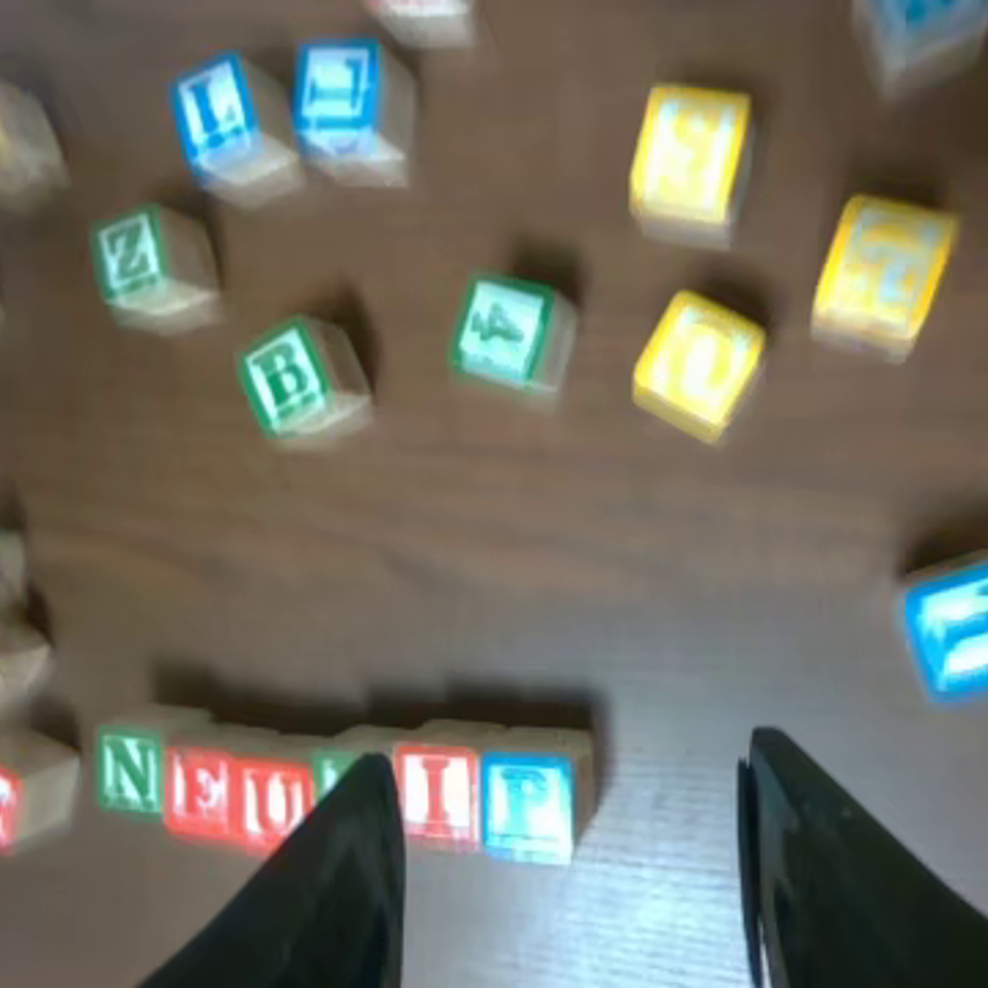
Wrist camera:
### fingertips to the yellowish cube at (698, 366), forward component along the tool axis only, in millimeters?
180 mm in the pointing direction.

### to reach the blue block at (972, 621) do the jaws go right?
yes

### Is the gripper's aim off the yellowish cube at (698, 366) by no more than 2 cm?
no

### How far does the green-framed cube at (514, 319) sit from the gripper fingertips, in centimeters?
Close to 20.2 cm.

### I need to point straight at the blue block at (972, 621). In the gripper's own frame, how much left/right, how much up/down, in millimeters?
It's 114 mm right and 60 mm down.

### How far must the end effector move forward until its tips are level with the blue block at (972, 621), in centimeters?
13.1 cm ahead.

